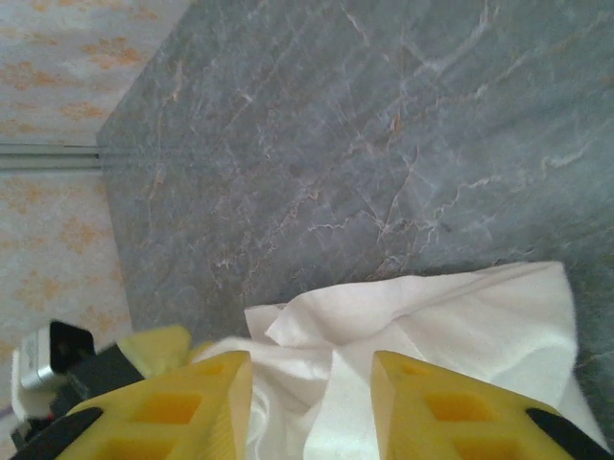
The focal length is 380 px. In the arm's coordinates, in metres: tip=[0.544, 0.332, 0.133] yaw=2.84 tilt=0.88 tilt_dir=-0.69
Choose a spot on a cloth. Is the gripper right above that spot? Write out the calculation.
Cloth: at (497, 325)
Going straight down, the gripper lands at: (470, 292)
Gap right in the picture ≈ 0.014 m
Gap up in the picture ≈ -0.008 m
Picture right, in the arm's axes = (cos(yaw), sin(yaw)) = (cos(2.84), sin(2.84)) = (-0.955, 0.297)
Picture up, in the arm's axes = (-sin(yaw), cos(yaw)) = (-0.297, -0.955)
Move = gap right · picture right + gap up · picture up = 0.014 · (-0.955, 0.297) + (-0.008) · (-0.297, -0.955) = (-0.011, 0.012) m
Goal = tip + move = (0.544, 0.332) + (-0.011, 0.012) = (0.533, 0.344) m
Length of the move = √((-0.011)² + 0.012²) = 0.016 m
Lined up (within 0.02 m)? 0.016 < 0.02, so yes
